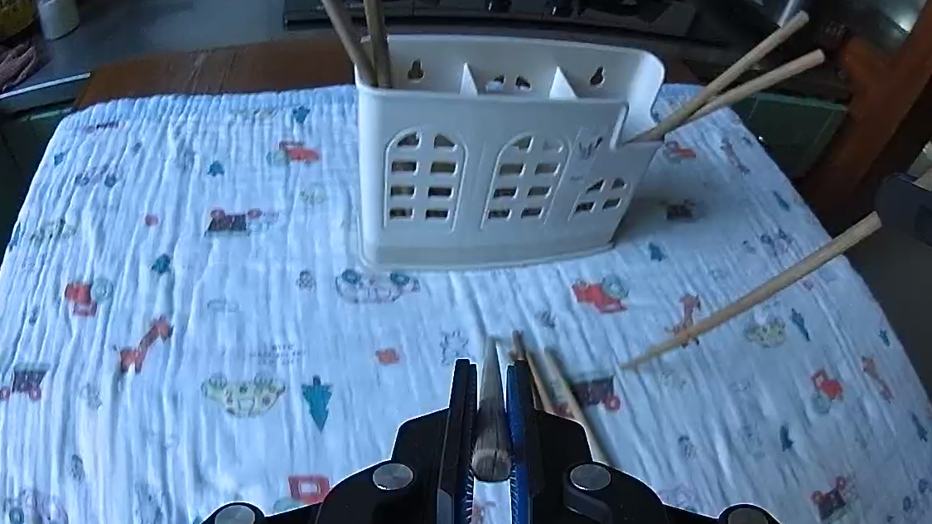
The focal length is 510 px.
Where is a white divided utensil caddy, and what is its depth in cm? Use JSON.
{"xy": [499, 151], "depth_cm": 27.9}
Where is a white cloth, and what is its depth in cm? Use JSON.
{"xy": [190, 342], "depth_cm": 27.9}
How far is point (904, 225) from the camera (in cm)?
14.3
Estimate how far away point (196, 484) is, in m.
0.223
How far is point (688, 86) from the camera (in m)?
0.602
